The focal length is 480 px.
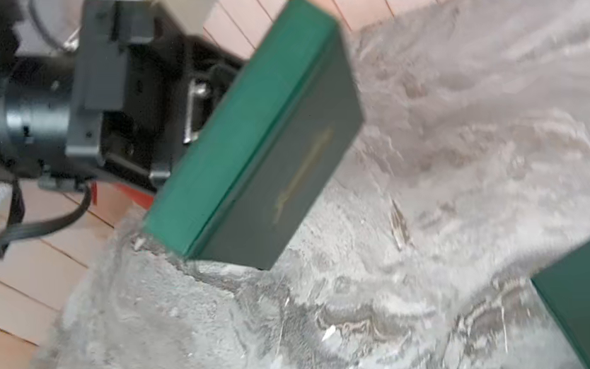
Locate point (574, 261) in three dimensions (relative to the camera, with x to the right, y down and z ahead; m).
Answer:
(0.143, 0.036, 0.216)

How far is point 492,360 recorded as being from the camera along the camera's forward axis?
0.826ft

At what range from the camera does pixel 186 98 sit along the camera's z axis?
9.36 inches

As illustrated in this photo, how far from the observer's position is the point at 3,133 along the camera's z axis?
0.816 feet

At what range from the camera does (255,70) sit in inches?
6.44

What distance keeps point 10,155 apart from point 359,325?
0.712 ft

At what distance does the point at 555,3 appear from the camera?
40.8 cm

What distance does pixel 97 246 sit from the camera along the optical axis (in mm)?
792

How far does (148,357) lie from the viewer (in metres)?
0.50

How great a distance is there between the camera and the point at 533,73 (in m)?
0.37

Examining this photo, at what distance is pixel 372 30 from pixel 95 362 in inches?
18.93

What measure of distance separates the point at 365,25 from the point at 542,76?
1.092ft

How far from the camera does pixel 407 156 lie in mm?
418

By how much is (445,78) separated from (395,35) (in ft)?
0.44

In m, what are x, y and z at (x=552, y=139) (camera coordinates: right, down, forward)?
(0.186, -0.032, 0.317)

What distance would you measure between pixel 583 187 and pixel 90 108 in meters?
0.27

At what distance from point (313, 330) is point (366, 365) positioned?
0.07m

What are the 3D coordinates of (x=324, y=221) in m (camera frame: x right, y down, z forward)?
(0.029, 0.033, 0.444)
